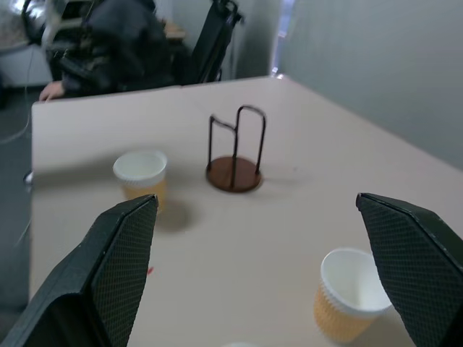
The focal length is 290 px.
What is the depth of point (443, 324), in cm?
6.4
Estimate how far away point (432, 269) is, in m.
0.067
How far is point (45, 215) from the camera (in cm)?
42.3
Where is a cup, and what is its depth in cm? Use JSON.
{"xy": [352, 301], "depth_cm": 27.7}
